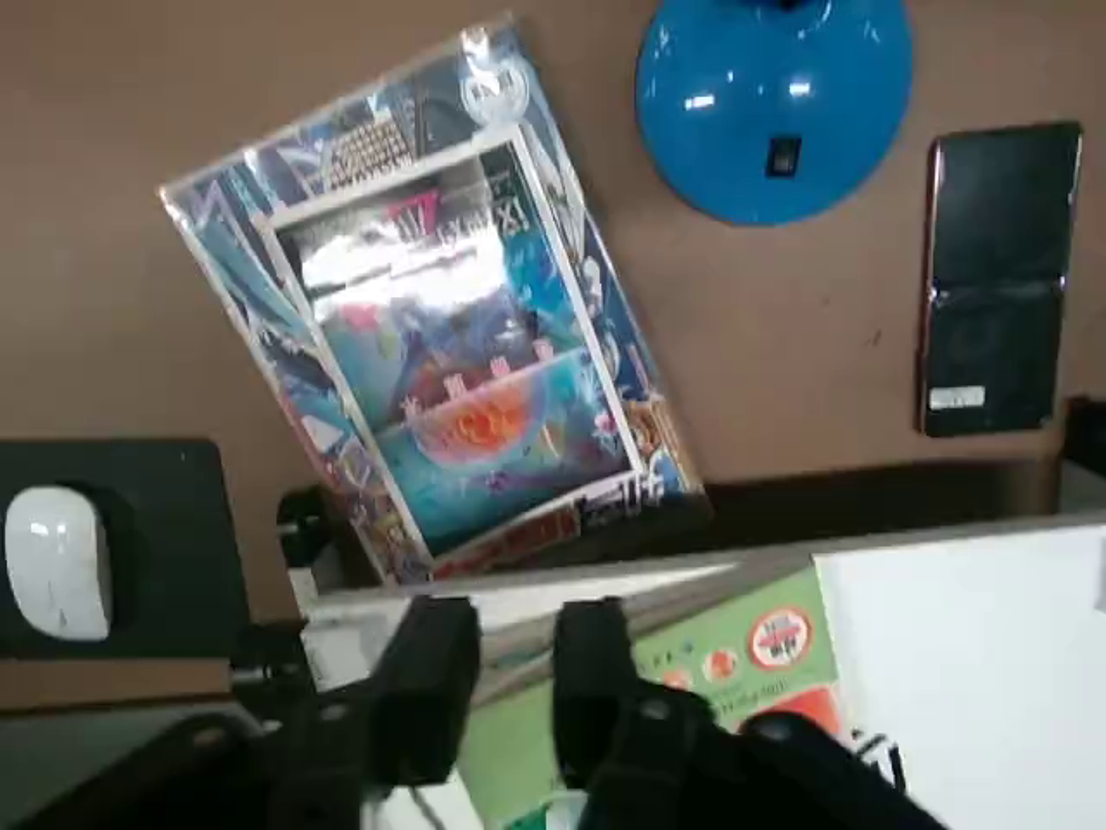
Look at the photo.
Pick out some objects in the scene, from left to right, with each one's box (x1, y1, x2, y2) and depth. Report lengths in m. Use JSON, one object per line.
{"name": "black mouse pad", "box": [0, 439, 249, 659], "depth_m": 0.425}
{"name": "white computer mouse", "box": [3, 486, 112, 642], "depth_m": 0.412}
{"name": "colorful packaged book", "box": [162, 22, 702, 581], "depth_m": 0.351}
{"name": "green booklet", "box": [458, 567, 842, 830], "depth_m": 0.286}
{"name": "blue round lamp base", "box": [636, 0, 912, 225], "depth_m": 0.344}
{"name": "black foldable smartphone", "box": [918, 123, 1082, 437], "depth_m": 0.354}

